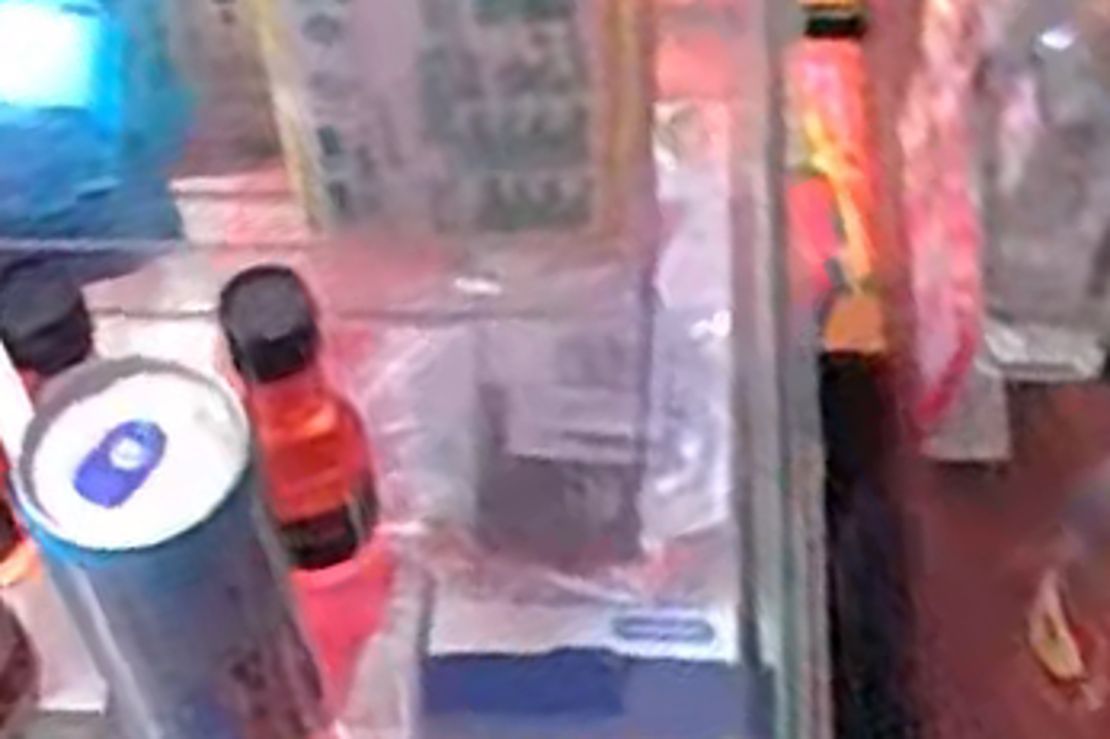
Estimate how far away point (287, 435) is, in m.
0.542
